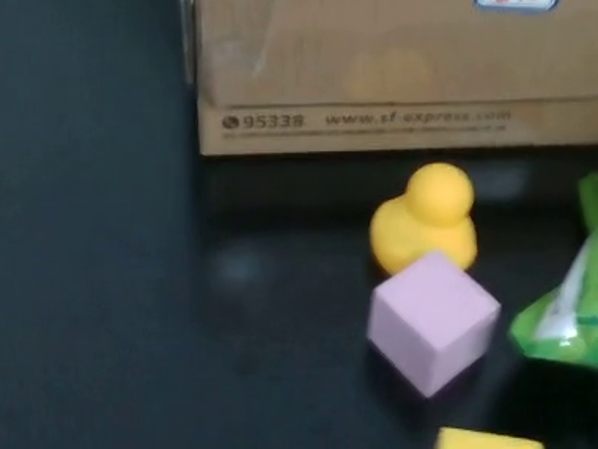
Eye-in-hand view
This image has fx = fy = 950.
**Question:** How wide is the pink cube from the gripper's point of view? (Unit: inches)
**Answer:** 1.8 in

